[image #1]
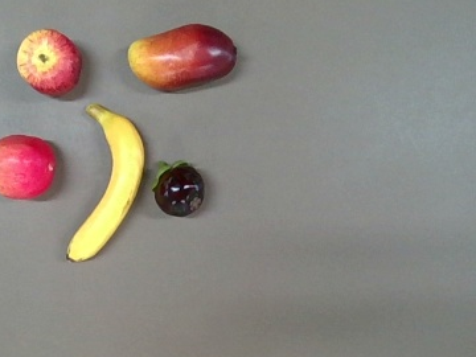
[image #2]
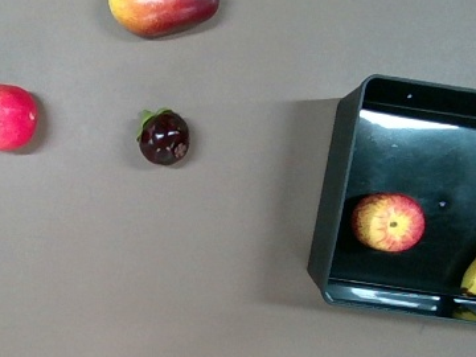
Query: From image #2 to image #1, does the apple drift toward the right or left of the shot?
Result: left
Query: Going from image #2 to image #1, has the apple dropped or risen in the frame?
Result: risen
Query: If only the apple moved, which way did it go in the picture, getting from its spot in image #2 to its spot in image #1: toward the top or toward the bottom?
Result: toward the top
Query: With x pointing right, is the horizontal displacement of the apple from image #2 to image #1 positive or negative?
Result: negative
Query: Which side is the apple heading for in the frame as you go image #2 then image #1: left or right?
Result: left
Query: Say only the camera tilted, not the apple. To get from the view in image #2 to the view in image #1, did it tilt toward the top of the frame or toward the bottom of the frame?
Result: toward the bottom of the frame
